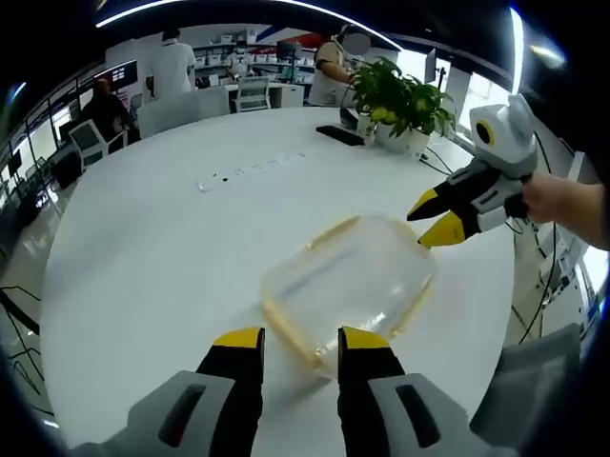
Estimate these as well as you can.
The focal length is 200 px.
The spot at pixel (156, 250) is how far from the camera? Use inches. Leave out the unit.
9.4
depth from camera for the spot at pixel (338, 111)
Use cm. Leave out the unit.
100.7
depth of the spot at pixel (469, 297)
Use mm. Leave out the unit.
233
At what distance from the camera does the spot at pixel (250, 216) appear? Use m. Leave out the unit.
0.306
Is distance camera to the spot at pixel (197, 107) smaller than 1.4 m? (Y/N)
Y
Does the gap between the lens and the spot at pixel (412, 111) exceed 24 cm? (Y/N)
Y
